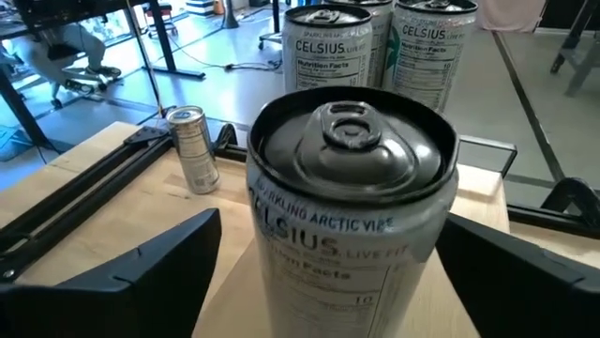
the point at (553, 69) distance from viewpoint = 10 ft
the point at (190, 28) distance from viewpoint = 13 ft
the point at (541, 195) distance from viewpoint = 6 ft
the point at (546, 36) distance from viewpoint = 13 ft
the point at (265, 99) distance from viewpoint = 9 ft
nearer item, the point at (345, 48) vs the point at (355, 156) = the point at (355, 156)
